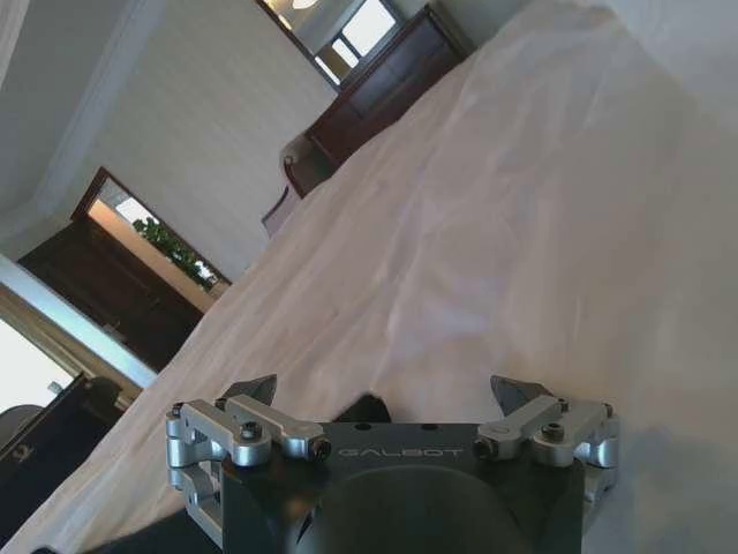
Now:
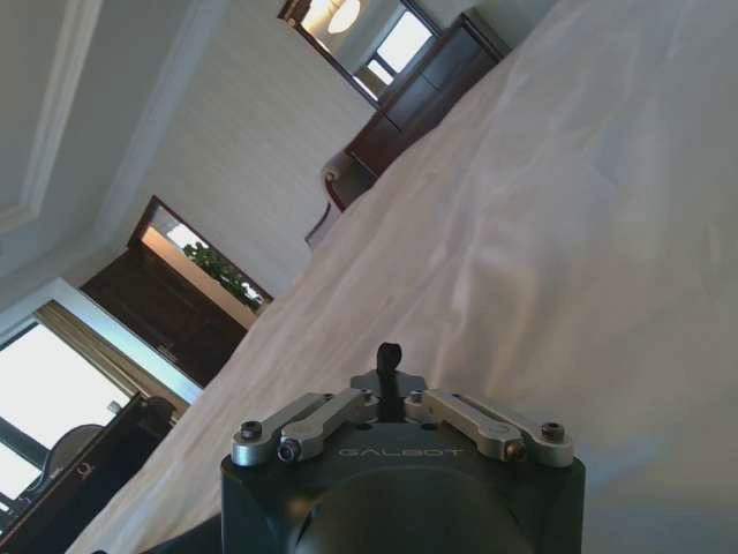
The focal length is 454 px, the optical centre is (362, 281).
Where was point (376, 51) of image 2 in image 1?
[341, 31]
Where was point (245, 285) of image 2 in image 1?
[198, 264]
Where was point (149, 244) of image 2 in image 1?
[96, 217]
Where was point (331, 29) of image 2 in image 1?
[295, 5]
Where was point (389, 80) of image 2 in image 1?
[353, 62]
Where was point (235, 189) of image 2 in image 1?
[190, 166]
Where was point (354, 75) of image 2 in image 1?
[317, 56]
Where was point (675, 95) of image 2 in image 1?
[576, 169]
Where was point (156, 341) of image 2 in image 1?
[102, 318]
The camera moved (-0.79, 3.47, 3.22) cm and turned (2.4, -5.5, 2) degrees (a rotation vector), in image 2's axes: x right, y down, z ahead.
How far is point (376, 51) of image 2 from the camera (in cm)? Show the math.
Match in image 1: (341, 31)
Lens distortion: small
Without the rotation = (341, 31) rotated by (-2.4, 5.5, -2) degrees = (376, 56)
Disparity in y = 56 - 51 = 5 px, too small to triangulate
Depth ≈ 324.3 cm
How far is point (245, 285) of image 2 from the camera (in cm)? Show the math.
Match in image 1: (198, 264)
Lens distortion: small
Without the rotation = (198, 264) rotated by (-2.4, 5.5, -2) degrees = (246, 288)
Disparity in y = 288 - 285 = 3 px, too small to triangulate
Depth ≈ 589.0 cm
